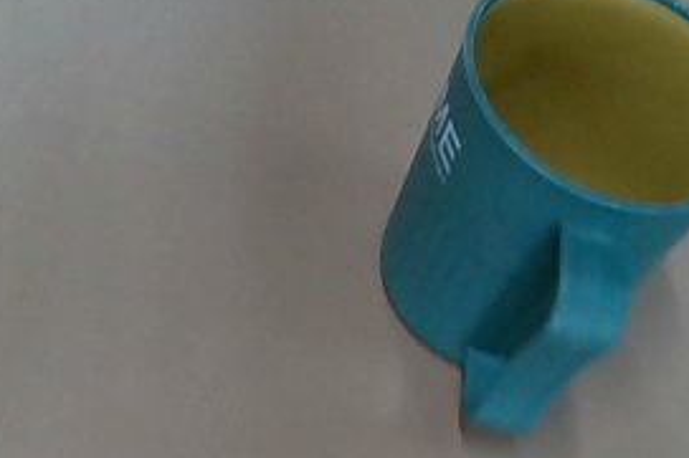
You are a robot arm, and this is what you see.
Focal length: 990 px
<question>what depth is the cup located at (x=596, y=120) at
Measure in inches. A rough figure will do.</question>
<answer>12 inches</answer>
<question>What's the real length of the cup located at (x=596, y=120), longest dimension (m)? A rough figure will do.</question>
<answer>0.12 meters</answer>
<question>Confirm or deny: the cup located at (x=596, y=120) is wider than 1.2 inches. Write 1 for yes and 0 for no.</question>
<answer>1</answer>
